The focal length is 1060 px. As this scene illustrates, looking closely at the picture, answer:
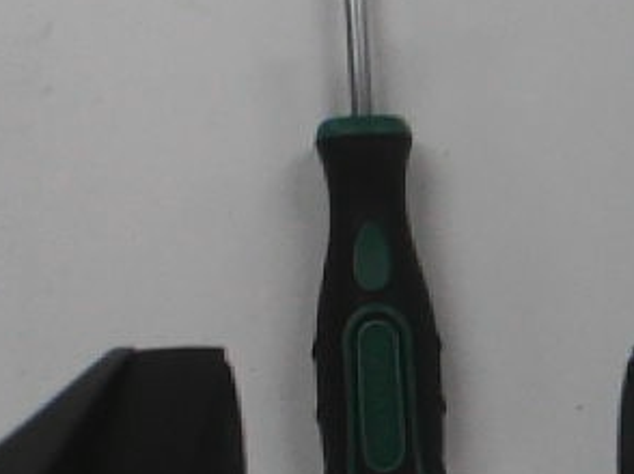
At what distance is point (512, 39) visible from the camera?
0.30 metres

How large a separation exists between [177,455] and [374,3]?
0.23 metres

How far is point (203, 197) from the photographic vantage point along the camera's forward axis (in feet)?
1.01

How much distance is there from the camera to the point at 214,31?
307 millimetres

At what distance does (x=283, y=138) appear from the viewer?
306 mm

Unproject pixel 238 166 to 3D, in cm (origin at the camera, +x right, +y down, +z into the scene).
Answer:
(-2.2, -2.0, 30.6)

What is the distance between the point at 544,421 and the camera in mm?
304

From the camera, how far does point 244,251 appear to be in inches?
12.04

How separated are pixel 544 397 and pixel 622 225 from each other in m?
0.05

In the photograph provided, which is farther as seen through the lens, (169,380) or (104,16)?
(104,16)

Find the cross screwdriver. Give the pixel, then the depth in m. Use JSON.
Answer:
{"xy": [369, 238], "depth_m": 0.287}

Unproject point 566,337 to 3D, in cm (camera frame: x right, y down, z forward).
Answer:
(7.1, 2.9, 30.1)

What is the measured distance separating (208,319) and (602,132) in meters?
0.12

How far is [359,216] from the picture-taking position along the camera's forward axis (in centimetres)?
28.7

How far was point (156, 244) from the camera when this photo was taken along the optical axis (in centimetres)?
30.7

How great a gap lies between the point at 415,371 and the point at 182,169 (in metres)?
0.09

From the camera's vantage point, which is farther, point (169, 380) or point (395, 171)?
point (395, 171)
